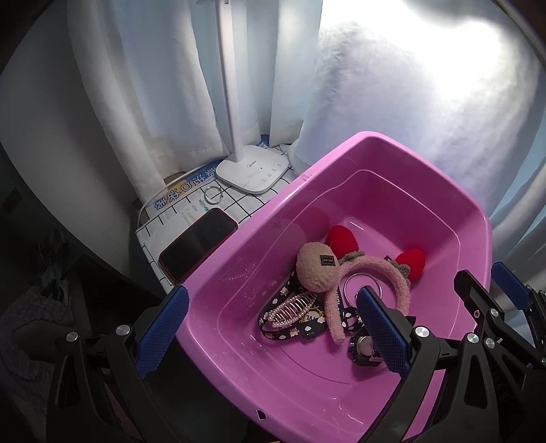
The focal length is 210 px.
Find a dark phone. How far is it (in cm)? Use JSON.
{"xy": [198, 242], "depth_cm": 37.7}
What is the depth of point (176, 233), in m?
0.392
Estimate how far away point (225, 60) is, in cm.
26.9
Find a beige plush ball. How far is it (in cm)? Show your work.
Pixel: (317, 266)
Endpoints: (314, 292), (320, 243)
Apparent span = sqrt((320 - 314)**2 + (292 - 243)**2) = 49 px
Real span ~ 7.3 cm
Distance = focal length * real span / apparent span = 210 * 7.3 / 49 = 31.3 cm
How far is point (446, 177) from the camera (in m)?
0.222
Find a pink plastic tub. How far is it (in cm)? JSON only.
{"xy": [372, 186], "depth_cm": 32.9}
